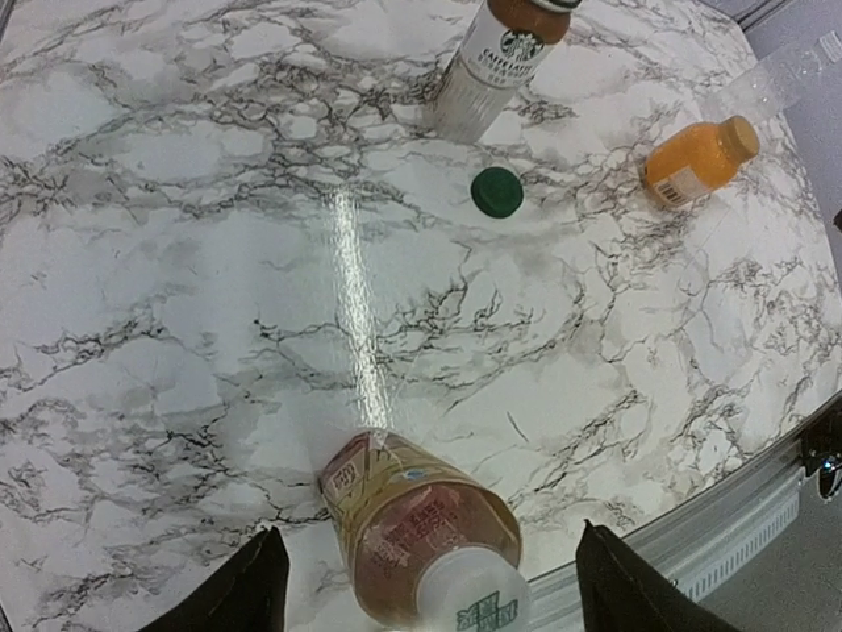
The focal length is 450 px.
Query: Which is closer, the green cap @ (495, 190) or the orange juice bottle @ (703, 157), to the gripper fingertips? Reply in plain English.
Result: The green cap.
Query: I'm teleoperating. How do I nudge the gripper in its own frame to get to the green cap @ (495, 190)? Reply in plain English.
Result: You'd move 1.9 inches to the right, 1.8 inches up and 10.8 inches forward.
